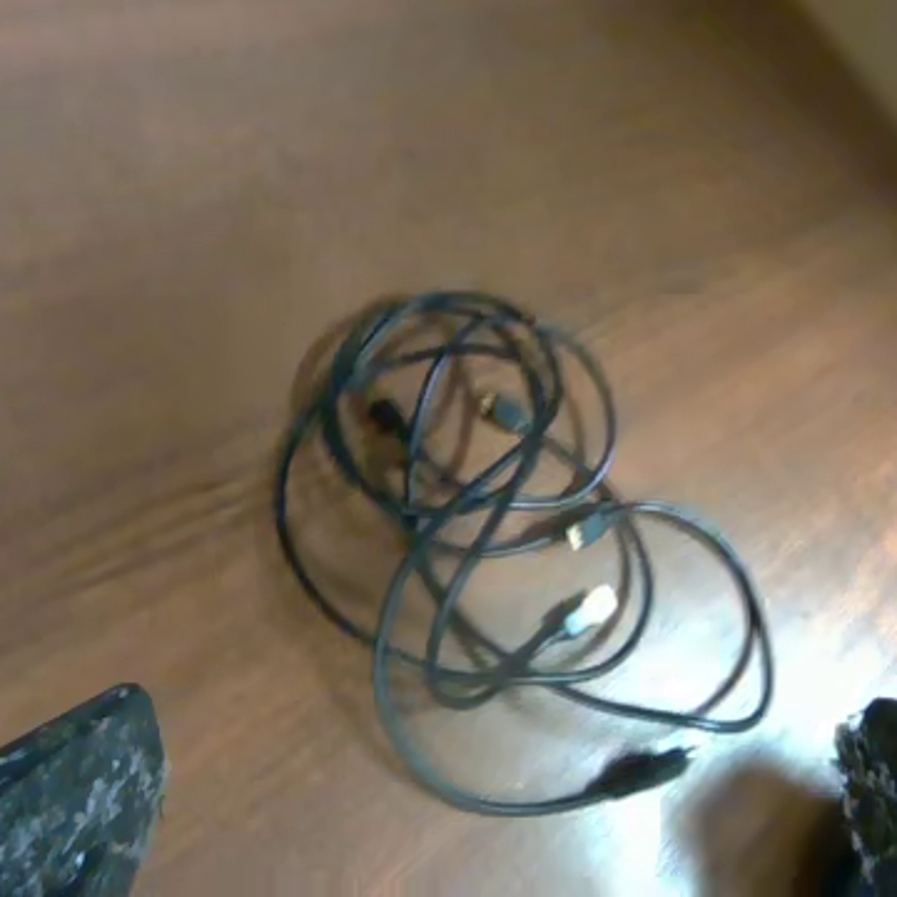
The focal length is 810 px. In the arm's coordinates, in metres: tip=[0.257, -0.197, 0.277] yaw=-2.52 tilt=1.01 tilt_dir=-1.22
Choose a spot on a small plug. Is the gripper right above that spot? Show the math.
Small plug: pixel (639, 771)
Spot straight below the gripper: (234, 838)
Gap right in the picture ≈ 0.195 m
Gap up in the picture ≈ 0.037 m
Picture right, in the arm's axes = (cos(yaw), sin(yaw)) = (cos(-2.52), sin(-2.52)) = (-0.813, -0.582)
Picture up, in the arm's axes = (-sin(yaw), cos(yaw)) = (0.582, -0.813)
Move = gap right × picture right + gap up × picture up = 0.195 × (-0.813, -0.582) + 0.037 × (0.582, -0.813) = (-0.137, -0.144) m
Target = tip + move = (0.257, -0.197) + (-0.137, -0.144) = (0.120, -0.341) m
Distance to move = √((-0.137)² + (-0.144)²) = 0.199 m
Lined up (within 0.02 m)? 0.199 ≥ 0.02, so no
